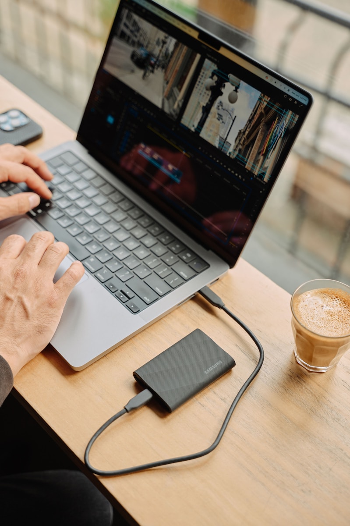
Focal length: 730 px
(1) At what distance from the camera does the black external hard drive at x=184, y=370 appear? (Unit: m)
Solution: 0.738 m
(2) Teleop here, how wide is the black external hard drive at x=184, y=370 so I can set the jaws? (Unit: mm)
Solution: 54 mm
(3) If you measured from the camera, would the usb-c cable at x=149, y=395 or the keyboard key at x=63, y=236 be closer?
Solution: the usb-c cable
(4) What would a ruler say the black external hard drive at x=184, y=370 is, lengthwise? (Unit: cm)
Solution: 8.6 cm
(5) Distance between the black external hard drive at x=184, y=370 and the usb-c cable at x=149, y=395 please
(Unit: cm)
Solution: 4.6 cm
